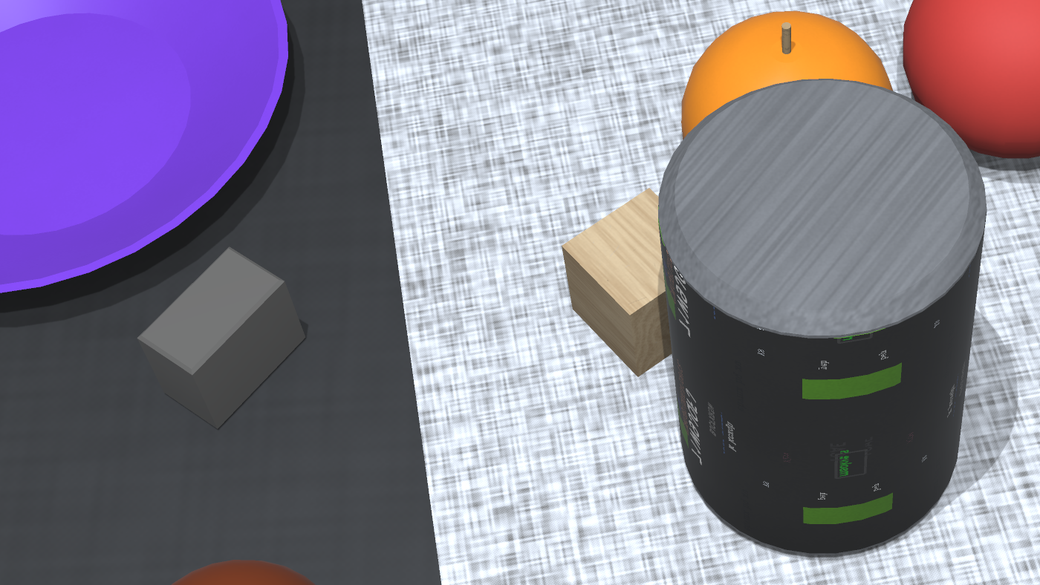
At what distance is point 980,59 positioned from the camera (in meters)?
0.541

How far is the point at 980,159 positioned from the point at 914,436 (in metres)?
0.139

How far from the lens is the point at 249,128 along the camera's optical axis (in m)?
0.598

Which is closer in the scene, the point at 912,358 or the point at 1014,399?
the point at 912,358

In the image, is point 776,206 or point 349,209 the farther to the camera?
point 349,209

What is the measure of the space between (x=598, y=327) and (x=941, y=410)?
0.117m

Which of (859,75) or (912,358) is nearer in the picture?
(912,358)

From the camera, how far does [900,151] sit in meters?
0.450

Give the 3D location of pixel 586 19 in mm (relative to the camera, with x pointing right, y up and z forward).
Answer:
(21, 88, 635)

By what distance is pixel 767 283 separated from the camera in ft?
1.421

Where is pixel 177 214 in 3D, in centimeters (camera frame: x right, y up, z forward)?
(-10.1, 2.3, 58.0)

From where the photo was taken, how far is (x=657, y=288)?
533 millimetres

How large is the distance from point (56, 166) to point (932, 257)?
30.4cm

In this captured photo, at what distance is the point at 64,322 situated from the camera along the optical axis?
59.0 cm

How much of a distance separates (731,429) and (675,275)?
49 mm

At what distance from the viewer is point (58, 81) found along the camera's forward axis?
0.642 metres

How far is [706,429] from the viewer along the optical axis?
489 millimetres
